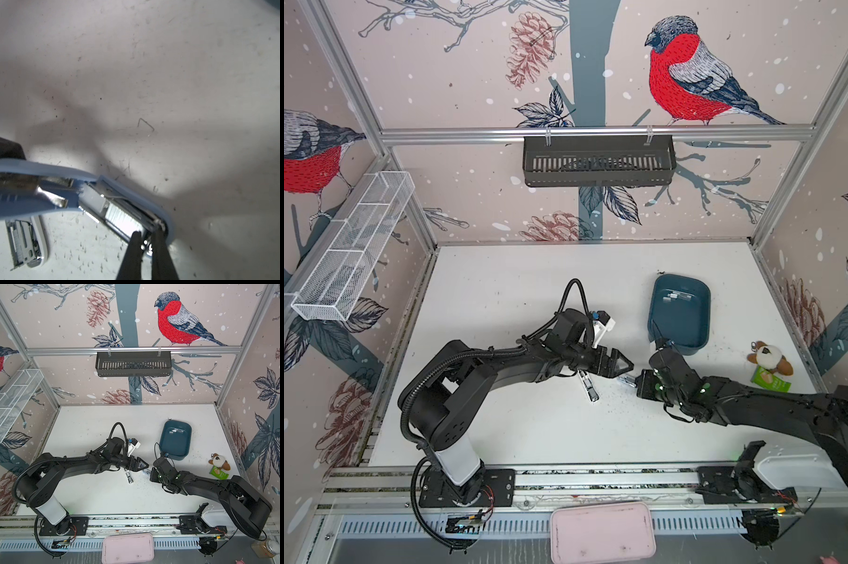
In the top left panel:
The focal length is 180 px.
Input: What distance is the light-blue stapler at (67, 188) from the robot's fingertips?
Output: Approximately 0.053 meters.
